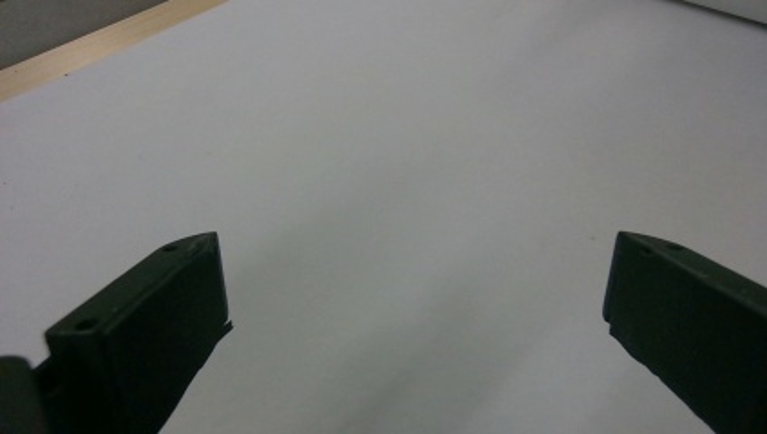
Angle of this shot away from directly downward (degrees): 35
